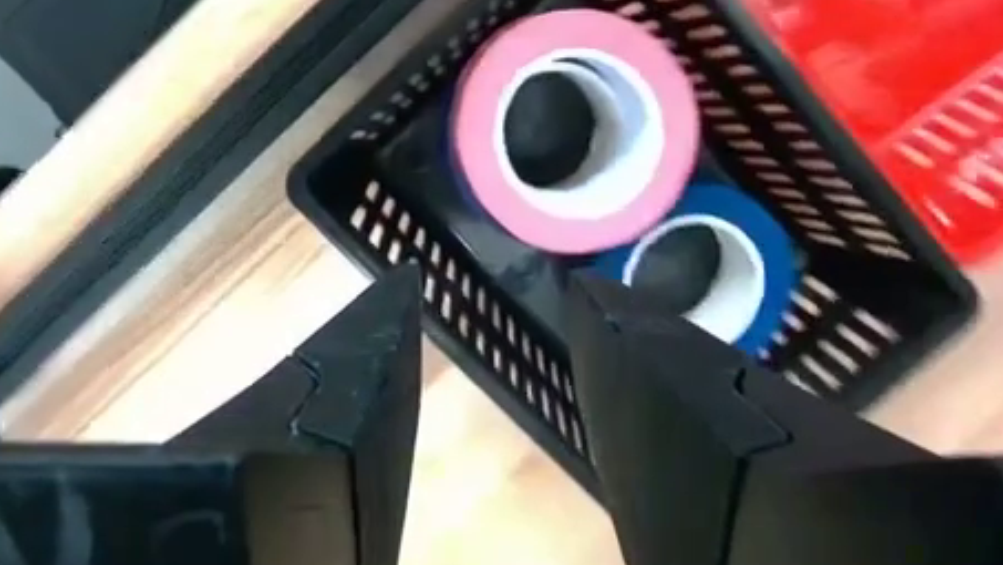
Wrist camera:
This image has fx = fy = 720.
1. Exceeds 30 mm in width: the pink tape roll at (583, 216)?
Yep
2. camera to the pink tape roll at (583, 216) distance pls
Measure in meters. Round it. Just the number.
0.18
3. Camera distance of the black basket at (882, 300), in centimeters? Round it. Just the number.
21
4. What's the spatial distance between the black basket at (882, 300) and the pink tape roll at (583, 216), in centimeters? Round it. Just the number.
10
